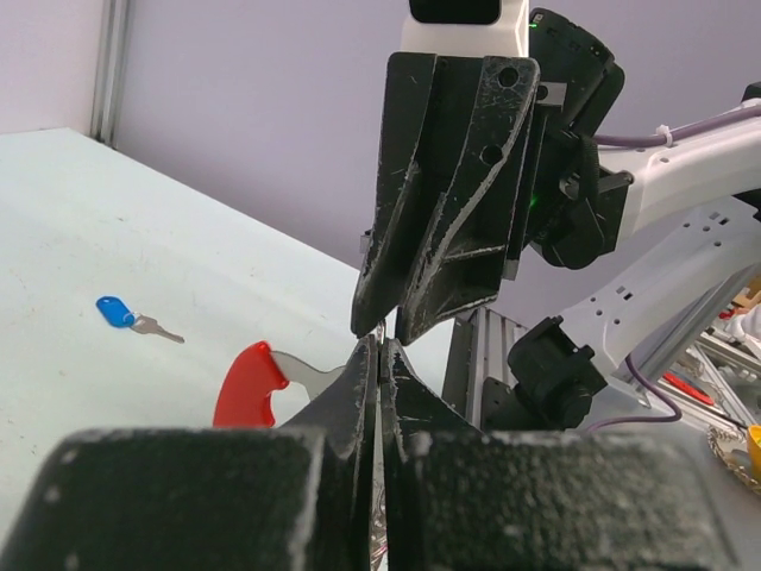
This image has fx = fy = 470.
The straight-line distance between the gripper tips and the blue key is 399 millimeters.
The remaining forward travel before the fingers are even with the bare silver key shaft is 182 millimeters.
The left/right gap between the gripper fingers and the bare silver key shaft measures 235 millimeters left.
